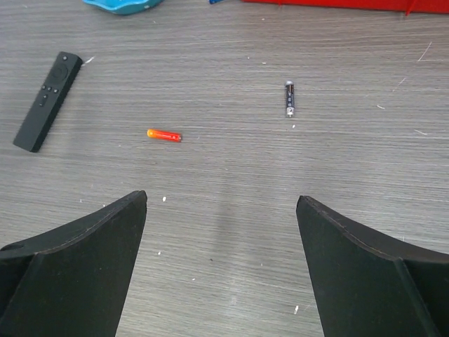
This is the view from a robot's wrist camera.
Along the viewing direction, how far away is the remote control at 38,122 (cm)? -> 37.3
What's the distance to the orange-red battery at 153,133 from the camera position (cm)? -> 33.5
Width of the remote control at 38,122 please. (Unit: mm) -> 37
